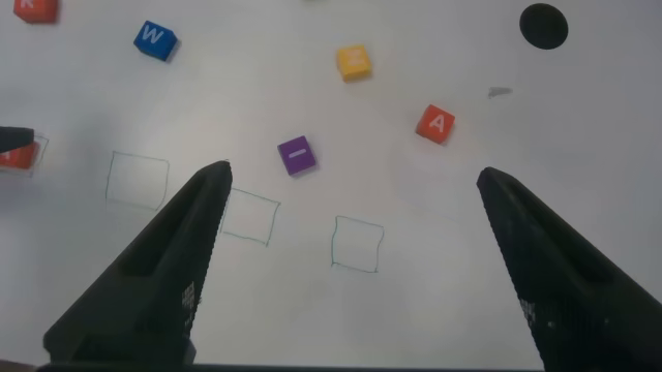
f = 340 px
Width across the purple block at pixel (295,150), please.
2.9 cm.
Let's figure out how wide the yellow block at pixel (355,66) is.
3.3 cm.
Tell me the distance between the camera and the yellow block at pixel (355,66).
35.1 cm.
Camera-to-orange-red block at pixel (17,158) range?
31.4 cm.
